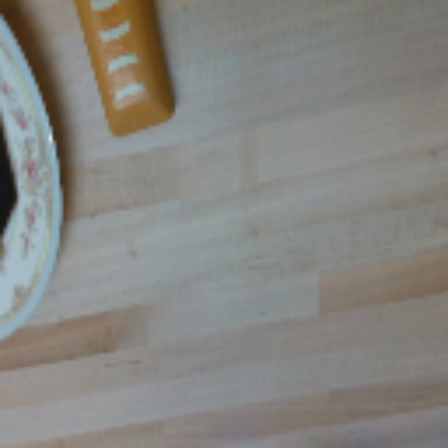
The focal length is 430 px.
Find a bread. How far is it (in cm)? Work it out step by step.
Position in the image: (127, 68)
Endpoints: (97, 68), (161, 51)
Apparent span = √((161 - 97)² + (68 - 51)²) = 66 px
Real span ≈ 4.7 cm
Depth = focal length × real span / apparent span = 430 × 4.7 / 66 = 30.6 cm
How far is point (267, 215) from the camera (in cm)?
37.8
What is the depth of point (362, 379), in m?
0.43
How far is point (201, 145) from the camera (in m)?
0.36
